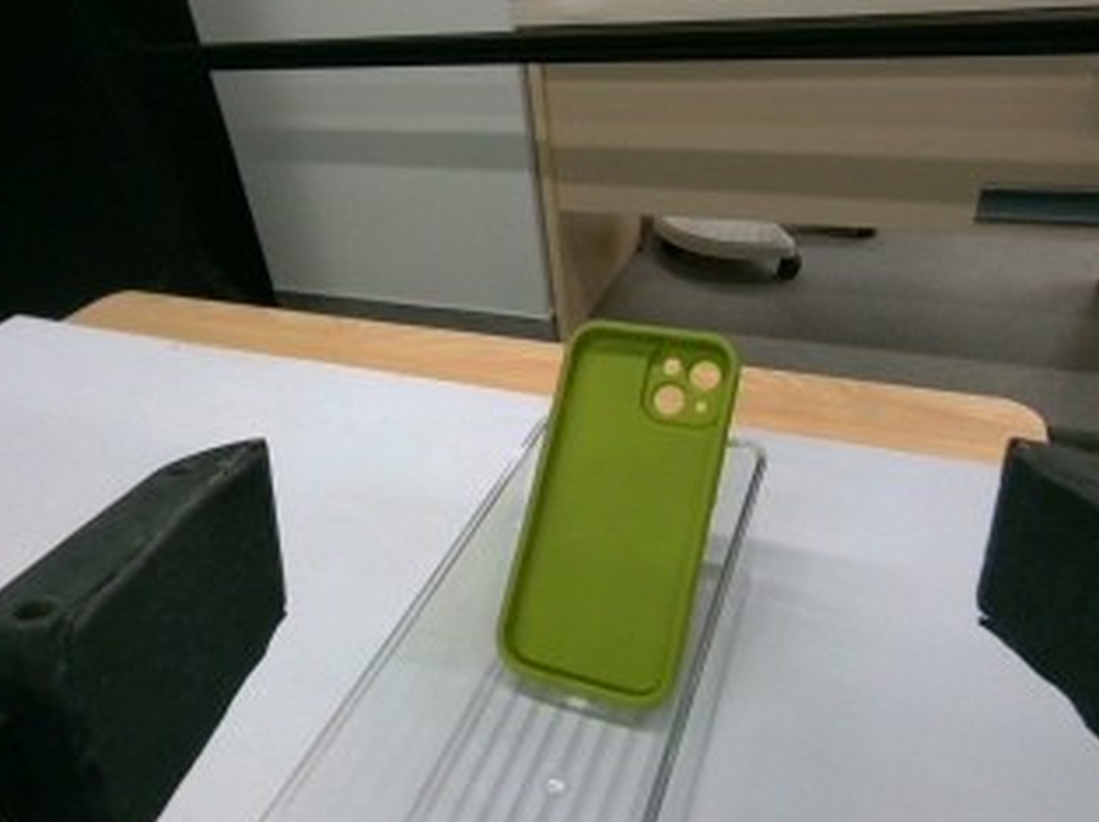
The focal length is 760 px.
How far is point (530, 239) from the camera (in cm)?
162.0
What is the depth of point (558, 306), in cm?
171.0
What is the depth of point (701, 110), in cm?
134.9
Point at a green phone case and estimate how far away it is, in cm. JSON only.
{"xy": [617, 519], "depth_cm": 31.5}
